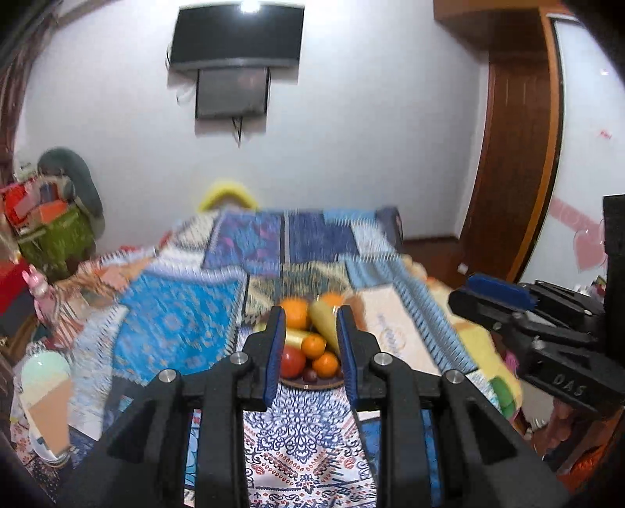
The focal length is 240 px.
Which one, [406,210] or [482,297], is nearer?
[482,297]

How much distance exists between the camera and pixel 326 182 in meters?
1.510

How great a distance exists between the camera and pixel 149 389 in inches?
2.12

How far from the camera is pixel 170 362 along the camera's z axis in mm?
295

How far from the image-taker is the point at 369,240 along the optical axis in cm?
69.8

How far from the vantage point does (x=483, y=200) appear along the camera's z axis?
1741mm

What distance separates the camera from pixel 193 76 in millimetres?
936

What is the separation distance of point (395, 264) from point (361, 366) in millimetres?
600

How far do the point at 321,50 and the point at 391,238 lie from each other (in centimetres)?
130.1

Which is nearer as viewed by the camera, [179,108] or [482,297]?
[482,297]

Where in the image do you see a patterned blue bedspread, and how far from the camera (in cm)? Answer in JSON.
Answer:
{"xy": [175, 324], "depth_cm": 34.9}

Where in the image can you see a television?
(238, 35)

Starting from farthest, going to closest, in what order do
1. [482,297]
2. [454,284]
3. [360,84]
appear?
[454,284] > [360,84] > [482,297]

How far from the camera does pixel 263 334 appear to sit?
9.4 centimetres

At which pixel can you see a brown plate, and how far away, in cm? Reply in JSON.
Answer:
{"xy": [317, 386], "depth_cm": 29.7}

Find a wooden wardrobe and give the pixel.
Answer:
(512, 156)

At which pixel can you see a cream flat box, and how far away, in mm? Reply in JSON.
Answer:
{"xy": [390, 328], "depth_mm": 421}

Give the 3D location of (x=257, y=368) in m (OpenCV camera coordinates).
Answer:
(-0.019, 0.040, 0.075)

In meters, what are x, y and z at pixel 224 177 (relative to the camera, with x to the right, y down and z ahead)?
(-0.519, -0.435, 1.299)

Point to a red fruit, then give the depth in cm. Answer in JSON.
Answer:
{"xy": [292, 360], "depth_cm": 30.3}

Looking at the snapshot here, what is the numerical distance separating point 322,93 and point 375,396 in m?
1.509

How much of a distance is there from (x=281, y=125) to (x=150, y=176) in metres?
0.831

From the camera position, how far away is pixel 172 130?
1054 mm
